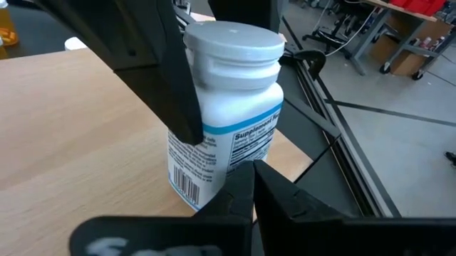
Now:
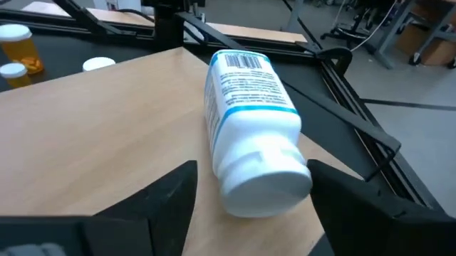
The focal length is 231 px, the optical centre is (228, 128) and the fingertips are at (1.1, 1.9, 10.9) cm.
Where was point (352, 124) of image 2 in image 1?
[320, 126]
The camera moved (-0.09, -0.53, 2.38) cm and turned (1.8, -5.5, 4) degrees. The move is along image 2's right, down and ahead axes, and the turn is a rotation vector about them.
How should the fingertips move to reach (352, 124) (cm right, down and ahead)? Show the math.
Match in image 1: (320, 126)
Lens distortion: small
Corrected for the turn = (320, 126) rotated by (-1.8, 5.5, -4) degrees = (347, 126)
Parallax in x = 347 - 352 = -5 px, too small to triangulate
Estimated depth ≈ 13.0 cm
Right of the camera = (x - centre x) · depth / focal length = (352 - 228) · 13.0 / 231 = 7.0 cm
Down from the camera = (y - centre y) · depth / focal length = (124 - 128) · 13.0 / 231 = -0.2 cm
Offset = (right, down, depth) - fingertips = (7.0, -0.2, 13.0) - (1.1, 1.9, 10.9) = (5.9, -2.1, 2.1) cm
If I closed now, would that point be between the fingertips? no
